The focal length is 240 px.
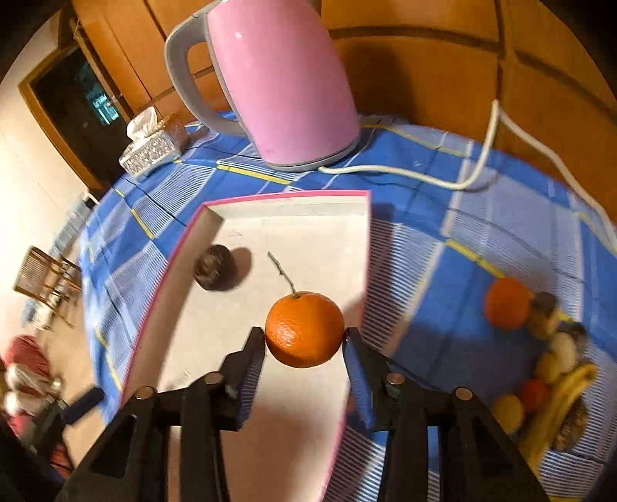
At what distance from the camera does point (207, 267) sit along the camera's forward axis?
20.0cm

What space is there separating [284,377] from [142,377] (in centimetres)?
14.2

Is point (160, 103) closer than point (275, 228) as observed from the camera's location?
No

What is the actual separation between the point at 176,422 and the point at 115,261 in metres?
0.350

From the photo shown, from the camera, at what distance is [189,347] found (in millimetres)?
189

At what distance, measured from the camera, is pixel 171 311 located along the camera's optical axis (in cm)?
20.9

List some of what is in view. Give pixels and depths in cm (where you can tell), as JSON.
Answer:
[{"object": "banana", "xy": [559, 406]}, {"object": "white cord", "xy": [494, 128]}, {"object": "pink-rimmed tray", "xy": [293, 195], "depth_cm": 21.5}, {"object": "stem", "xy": [281, 270], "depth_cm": 20.3}]

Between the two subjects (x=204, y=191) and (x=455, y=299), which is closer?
(x=455, y=299)

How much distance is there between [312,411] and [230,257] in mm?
144

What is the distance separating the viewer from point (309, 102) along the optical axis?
0.201 m

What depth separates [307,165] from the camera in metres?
0.260

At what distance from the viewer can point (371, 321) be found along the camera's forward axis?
0.526 ft

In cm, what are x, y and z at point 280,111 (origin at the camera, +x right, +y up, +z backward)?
(-2.4, 16.6, -20.8)

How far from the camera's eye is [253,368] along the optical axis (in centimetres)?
9.0

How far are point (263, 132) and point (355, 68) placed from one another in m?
0.211

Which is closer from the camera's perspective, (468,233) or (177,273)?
(468,233)

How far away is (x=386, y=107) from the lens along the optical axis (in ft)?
1.005

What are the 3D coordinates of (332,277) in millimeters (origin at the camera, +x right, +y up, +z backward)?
(23, -6, -187)
